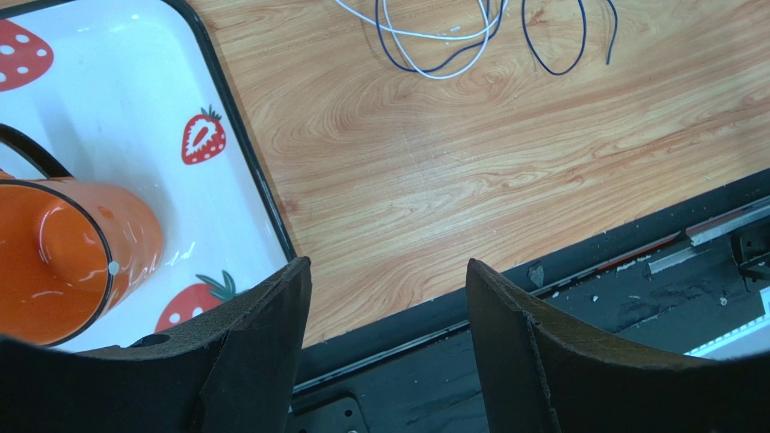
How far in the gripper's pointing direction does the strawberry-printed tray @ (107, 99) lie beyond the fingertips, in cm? 15.4 cm
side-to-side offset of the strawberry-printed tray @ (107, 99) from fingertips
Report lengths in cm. left by 19.8 cm
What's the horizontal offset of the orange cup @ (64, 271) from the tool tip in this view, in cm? left by 22.7 cm
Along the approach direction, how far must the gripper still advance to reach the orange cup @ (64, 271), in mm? 62 mm
